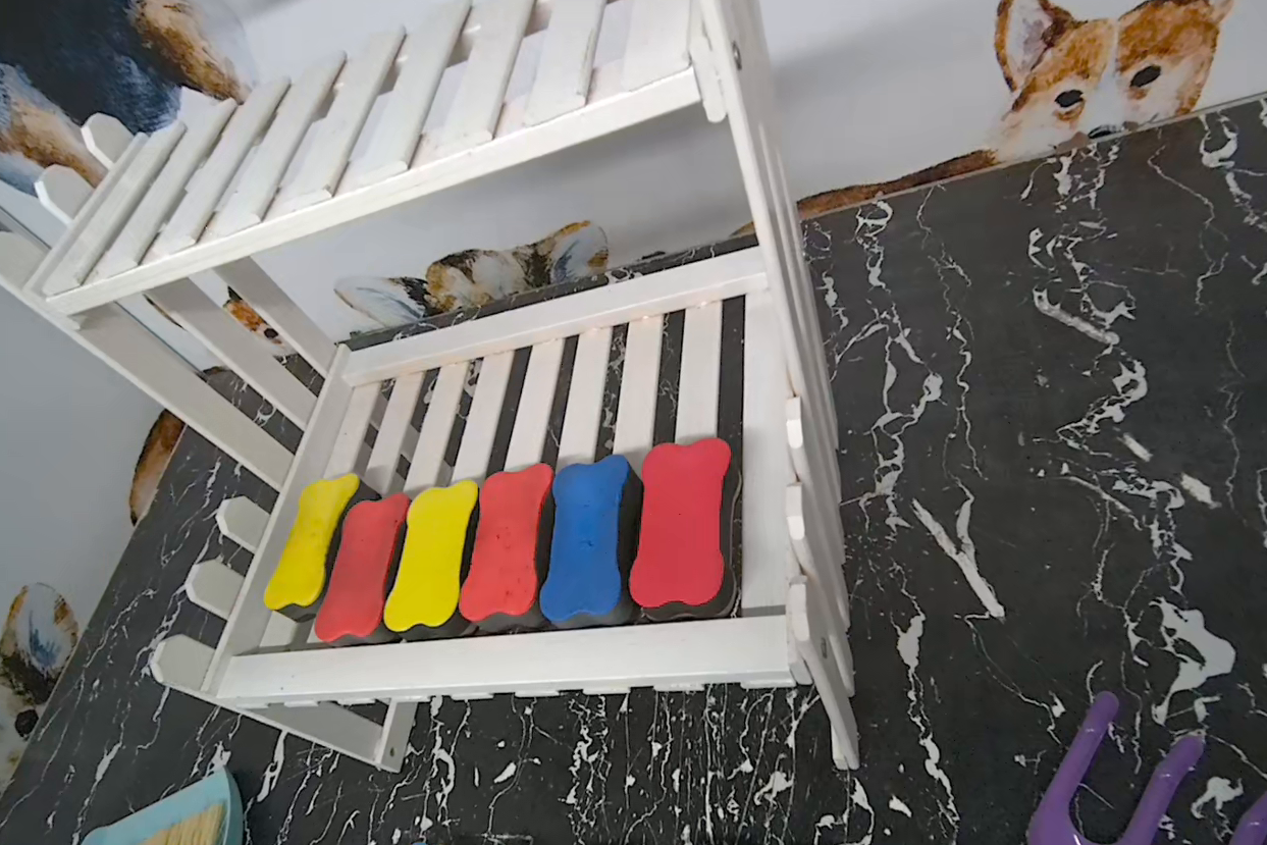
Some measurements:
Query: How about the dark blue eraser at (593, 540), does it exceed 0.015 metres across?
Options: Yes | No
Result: Yes
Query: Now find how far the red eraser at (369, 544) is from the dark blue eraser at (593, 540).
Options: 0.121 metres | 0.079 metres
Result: 0.121 metres
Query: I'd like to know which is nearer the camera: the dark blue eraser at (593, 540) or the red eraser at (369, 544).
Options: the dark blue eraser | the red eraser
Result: the dark blue eraser
